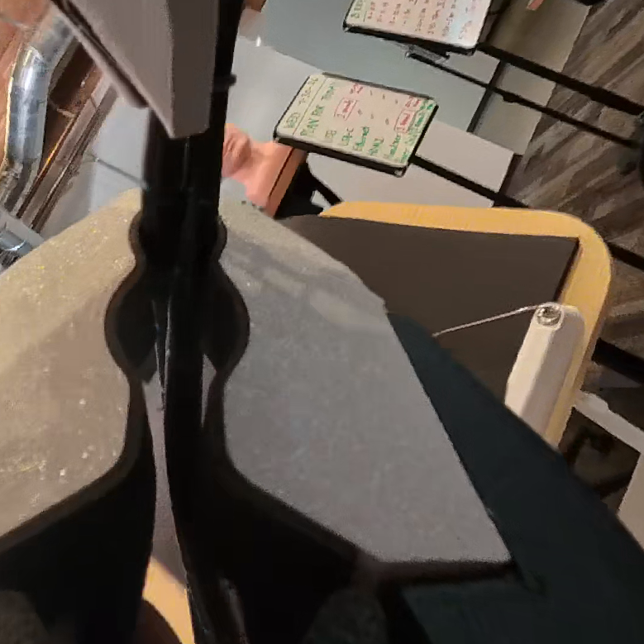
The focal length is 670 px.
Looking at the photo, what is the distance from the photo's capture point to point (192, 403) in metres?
0.11

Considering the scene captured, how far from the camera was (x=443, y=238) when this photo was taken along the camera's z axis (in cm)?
46.8

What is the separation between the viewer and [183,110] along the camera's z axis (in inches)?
3.25

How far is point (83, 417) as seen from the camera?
0.246 ft

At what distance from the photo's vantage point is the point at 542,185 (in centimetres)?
428.5

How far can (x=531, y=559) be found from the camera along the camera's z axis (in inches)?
2.83
